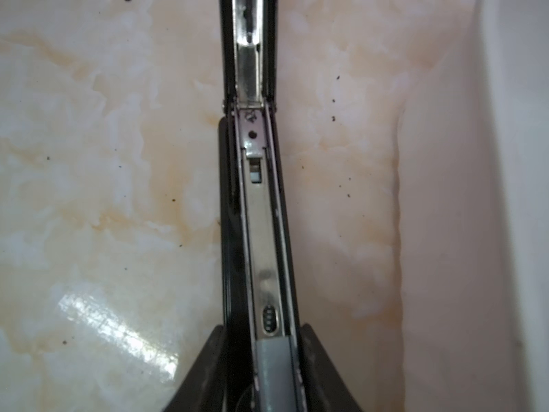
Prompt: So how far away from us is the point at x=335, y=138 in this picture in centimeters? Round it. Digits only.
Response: 14

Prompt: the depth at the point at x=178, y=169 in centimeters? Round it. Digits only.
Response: 12

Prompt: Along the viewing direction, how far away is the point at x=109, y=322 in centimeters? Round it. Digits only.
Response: 10

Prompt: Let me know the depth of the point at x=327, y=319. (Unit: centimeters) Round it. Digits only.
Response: 12

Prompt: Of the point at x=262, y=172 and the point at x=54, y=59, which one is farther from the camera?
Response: point at x=54, y=59

